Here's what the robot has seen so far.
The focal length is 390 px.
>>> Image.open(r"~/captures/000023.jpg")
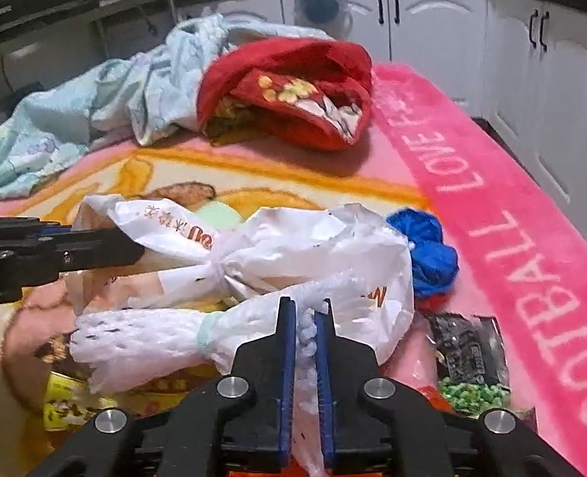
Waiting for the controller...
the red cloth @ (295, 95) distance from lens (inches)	14.8
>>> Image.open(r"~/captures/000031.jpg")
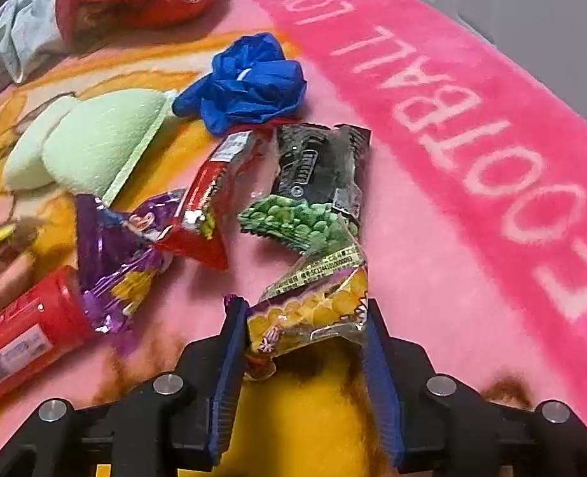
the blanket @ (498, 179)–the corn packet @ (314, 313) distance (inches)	4.4
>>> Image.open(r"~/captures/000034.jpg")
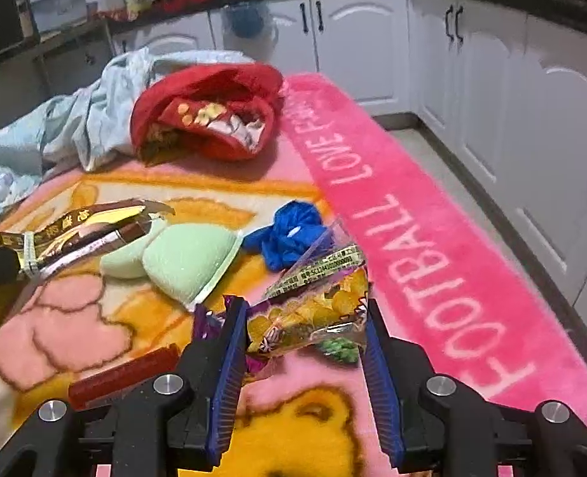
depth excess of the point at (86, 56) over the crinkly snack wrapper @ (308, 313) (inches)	48.5
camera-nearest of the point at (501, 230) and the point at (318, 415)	point at (318, 415)
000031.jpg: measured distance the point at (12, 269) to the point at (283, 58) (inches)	8.3
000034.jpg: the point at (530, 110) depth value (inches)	31.5
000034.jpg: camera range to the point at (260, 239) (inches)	13.8
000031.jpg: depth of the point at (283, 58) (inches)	8.3
